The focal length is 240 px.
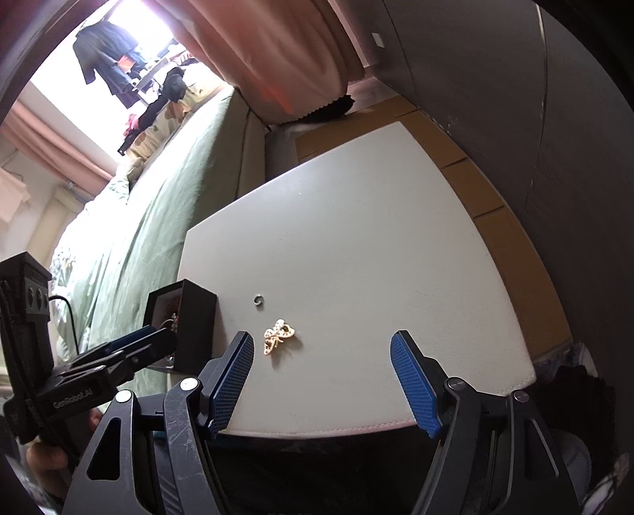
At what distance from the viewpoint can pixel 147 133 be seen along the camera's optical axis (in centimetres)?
129.2

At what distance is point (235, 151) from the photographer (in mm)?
817

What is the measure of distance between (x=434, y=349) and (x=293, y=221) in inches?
8.76

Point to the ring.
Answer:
(260, 300)

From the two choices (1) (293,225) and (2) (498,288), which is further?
(1) (293,225)

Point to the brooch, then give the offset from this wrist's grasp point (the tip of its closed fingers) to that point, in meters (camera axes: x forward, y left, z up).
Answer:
(278,336), offset (0.111, 0.044, -0.028)

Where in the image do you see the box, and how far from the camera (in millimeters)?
[186, 329], 252 millimeters

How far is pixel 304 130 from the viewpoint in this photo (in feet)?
4.086

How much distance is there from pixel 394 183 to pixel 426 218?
0.207ft

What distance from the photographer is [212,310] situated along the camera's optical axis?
30.0 cm

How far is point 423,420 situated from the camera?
7.0 cm

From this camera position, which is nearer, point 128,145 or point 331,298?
point 331,298

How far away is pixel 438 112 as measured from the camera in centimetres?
75.3

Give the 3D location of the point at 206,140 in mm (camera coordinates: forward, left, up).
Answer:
(722, 415, 482)

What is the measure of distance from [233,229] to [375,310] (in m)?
0.260

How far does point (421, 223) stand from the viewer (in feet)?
0.727

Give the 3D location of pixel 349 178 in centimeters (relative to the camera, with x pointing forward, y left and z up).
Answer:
(29.2, -3.6, 12.0)

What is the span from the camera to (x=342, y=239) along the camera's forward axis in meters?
0.259

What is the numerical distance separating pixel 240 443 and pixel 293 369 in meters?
0.290

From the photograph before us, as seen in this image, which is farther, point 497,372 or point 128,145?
point 128,145
